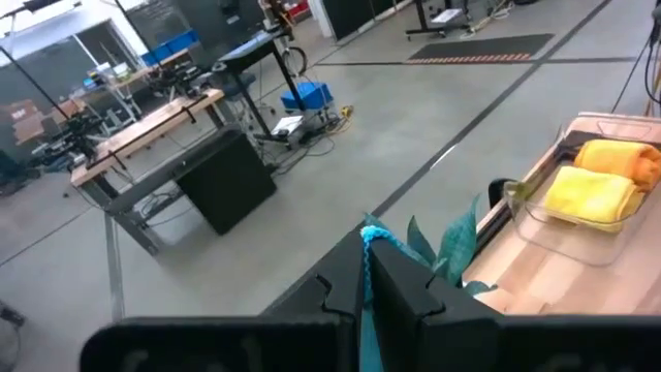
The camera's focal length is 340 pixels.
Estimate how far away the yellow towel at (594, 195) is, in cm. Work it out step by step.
Actual size ≈ 8.7 cm
Endpoints: (587, 223), (600, 173)
Size in pixels = sqrt((600 - 587)^2 + (223 - 173)^2) = 52 px
Distance from the camera = focal length * actual size / size in pixels = 340 * 8.7 / 52 = 56.9 cm
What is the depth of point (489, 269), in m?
0.57
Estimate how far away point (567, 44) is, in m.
2.90
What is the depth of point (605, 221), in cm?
51.5
